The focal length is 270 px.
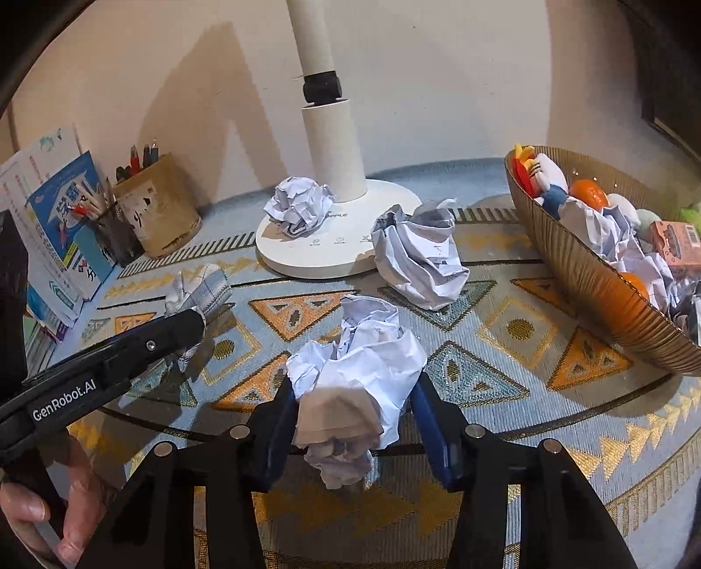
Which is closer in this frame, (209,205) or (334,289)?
(334,289)

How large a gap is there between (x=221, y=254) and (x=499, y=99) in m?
0.357

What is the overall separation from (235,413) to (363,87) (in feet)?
1.016

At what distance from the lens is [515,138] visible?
238mm

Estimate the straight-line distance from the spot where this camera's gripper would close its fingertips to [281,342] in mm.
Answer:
64

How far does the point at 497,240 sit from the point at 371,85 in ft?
0.665

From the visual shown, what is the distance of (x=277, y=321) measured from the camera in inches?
7.19

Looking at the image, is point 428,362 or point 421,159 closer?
point 428,362

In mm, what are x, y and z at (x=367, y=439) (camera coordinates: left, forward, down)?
(-6, 99, 54)

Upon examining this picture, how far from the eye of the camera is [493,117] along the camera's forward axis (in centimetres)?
22.4

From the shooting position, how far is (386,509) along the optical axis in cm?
9.8

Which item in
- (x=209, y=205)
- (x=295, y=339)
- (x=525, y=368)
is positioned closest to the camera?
(x=525, y=368)

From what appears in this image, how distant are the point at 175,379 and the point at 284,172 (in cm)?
25.2

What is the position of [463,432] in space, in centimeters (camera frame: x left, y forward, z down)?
(-3.4, 7.2, 3.9)

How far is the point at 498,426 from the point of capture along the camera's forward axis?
11.4 cm

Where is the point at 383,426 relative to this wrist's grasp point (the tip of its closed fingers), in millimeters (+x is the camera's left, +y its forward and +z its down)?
(-11, -28, 12)

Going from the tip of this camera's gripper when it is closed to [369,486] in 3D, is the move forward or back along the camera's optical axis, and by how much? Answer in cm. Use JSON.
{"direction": "back", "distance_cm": 2.2}

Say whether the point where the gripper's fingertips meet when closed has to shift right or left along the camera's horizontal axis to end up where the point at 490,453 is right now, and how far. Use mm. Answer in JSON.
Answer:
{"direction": "right", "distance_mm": 38}

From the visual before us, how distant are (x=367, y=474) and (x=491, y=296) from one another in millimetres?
139

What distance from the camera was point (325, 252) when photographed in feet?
0.657

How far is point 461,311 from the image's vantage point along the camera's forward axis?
166 mm

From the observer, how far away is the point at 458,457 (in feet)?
0.212

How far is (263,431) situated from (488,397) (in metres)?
0.113

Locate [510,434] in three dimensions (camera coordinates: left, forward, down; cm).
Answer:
(-8.1, 11.0, 6.6)

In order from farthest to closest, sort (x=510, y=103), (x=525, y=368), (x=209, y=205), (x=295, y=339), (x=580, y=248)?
1. (x=209, y=205)
2. (x=510, y=103)
3. (x=295, y=339)
4. (x=525, y=368)
5. (x=580, y=248)

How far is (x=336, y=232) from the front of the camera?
0.708 feet

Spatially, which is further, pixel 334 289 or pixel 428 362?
pixel 334 289
